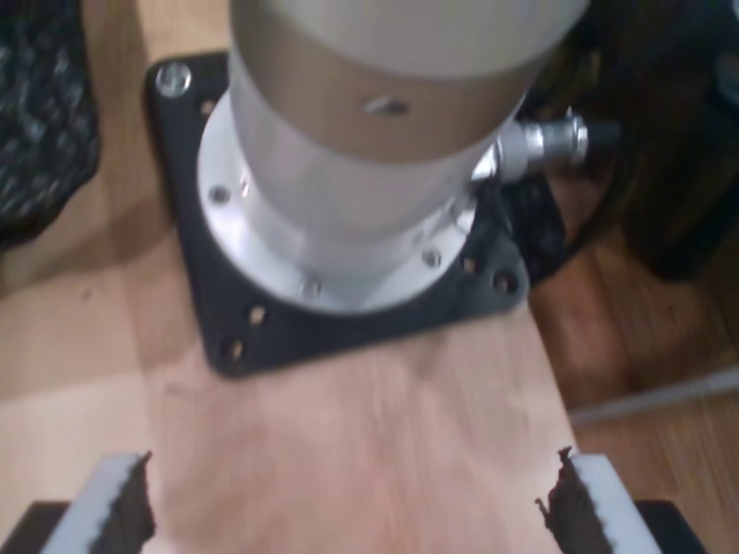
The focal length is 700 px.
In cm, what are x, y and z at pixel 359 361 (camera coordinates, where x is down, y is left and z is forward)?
(3.5, 0.5, 30.6)

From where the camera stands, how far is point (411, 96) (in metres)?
0.141

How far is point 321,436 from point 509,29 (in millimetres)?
206

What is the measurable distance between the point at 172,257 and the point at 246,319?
0.140 feet

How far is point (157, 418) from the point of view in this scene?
0.283 m

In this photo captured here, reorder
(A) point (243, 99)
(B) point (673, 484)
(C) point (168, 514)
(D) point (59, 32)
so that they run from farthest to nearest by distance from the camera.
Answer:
(B) point (673, 484), (C) point (168, 514), (D) point (59, 32), (A) point (243, 99)

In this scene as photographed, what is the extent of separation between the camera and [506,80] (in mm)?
140

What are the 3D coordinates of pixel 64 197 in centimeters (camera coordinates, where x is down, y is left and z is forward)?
(-2.5, 9.0, 20.9)

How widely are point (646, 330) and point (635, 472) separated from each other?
0.728 ft

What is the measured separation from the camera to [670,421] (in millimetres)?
1081

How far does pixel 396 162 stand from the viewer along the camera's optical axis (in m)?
0.166

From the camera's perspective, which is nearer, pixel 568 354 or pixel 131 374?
pixel 131 374

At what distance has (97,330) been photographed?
0.288 metres

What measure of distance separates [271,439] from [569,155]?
17.0cm

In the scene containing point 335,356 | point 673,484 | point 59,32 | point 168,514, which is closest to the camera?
point 59,32

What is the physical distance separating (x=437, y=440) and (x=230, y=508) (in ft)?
0.294

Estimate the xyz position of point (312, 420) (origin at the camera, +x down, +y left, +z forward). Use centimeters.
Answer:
(5.8, 2.4, 29.5)

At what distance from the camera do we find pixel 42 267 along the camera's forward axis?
292 millimetres

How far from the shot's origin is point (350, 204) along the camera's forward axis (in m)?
0.191

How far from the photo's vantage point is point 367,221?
0.201 meters

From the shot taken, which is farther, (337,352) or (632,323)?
(632,323)

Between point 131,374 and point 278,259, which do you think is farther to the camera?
point 131,374

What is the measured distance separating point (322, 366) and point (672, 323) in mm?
975
